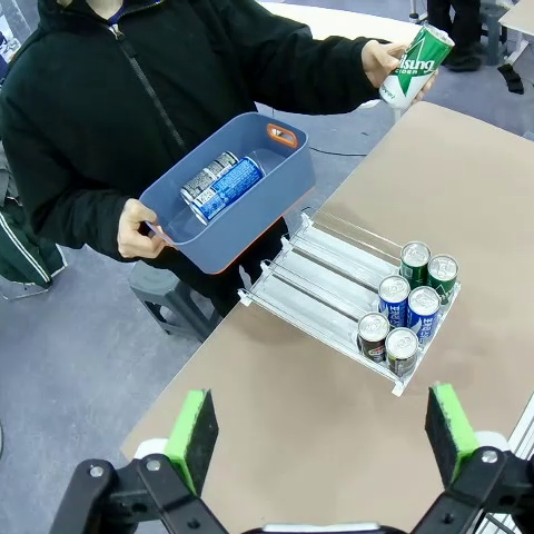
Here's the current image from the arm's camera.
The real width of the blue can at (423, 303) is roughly 51 mm.
